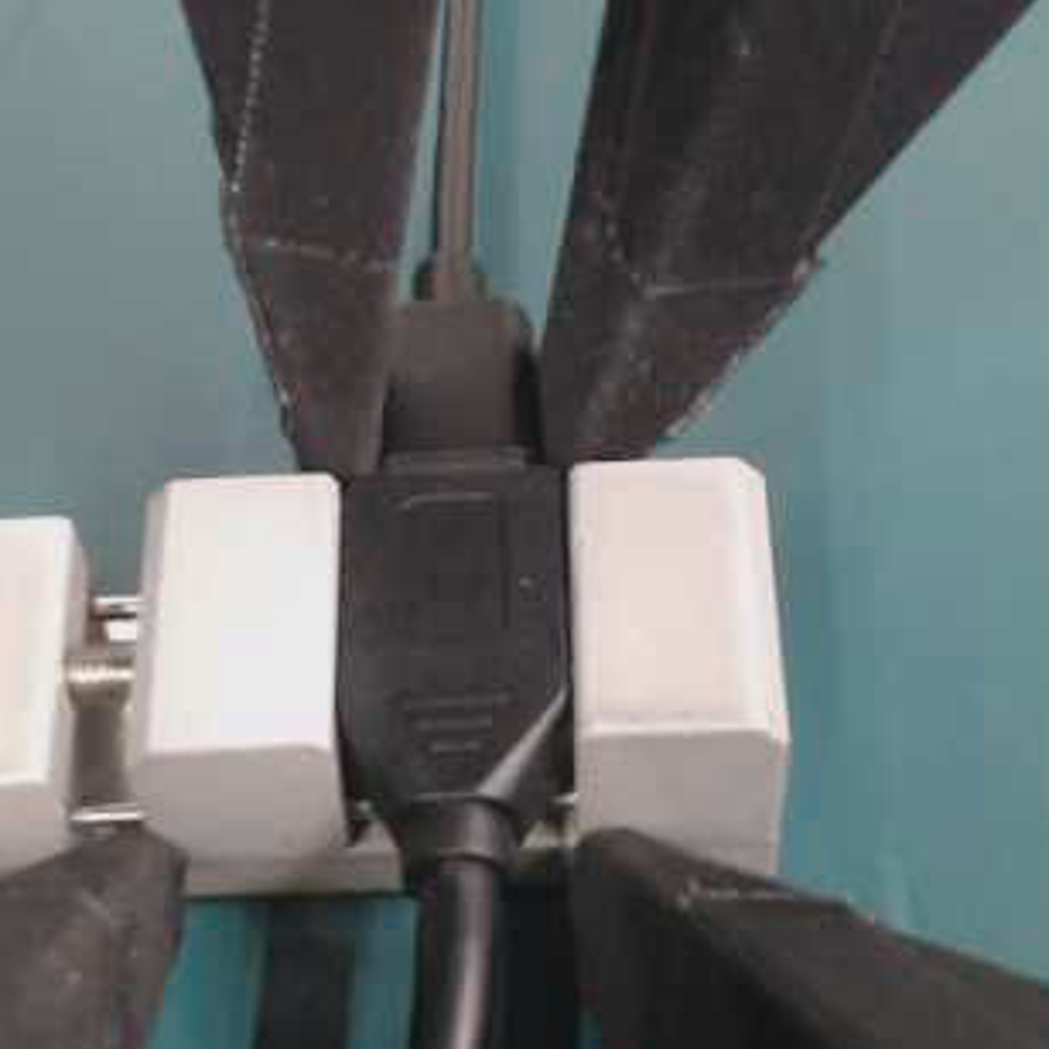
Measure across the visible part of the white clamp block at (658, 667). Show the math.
Actual size ≈ 1.4 cm
Opposite edges: (578, 670), (780, 664)
Apparent size = √((780 - 578)² + (670 - 664)²) = 202 px
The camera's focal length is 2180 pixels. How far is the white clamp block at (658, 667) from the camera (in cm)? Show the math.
Depth = focal length · actual size / apparent size = 2180 · 1.4 / 202 = 15.1 cm
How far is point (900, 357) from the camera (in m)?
0.195
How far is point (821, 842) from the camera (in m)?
0.171
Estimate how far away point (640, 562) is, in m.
0.153
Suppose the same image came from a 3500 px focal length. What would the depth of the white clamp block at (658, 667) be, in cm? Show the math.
Depth = focal length · actual size / apparent size = 3500 · 1.4 / 202 = 24.3 cm
